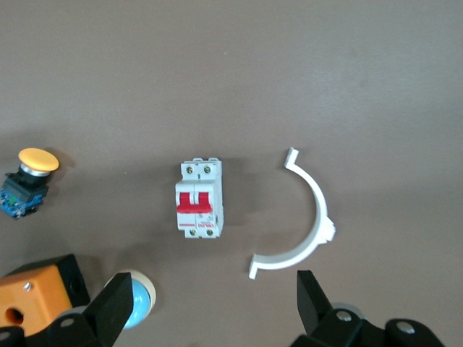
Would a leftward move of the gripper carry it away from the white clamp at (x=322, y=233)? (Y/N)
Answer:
Y
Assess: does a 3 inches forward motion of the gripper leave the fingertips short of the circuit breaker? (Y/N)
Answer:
Y
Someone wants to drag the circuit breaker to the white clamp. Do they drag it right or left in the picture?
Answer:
right
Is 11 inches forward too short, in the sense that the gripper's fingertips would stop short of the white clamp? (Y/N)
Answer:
N
